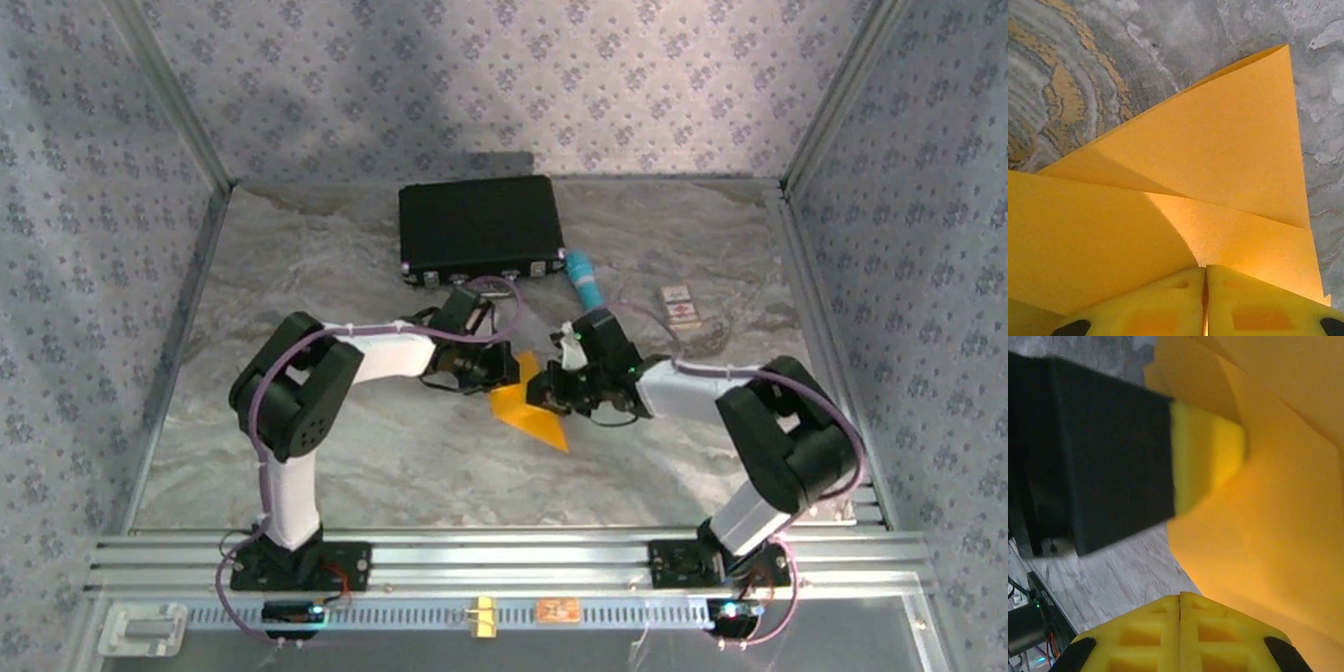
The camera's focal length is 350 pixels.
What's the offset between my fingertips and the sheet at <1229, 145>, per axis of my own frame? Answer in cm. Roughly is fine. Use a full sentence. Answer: Along the gripper's own axes, the sheet at <1229, 145> is offset from the fingertips by 1 cm to the right, 4 cm up and 1 cm forward.
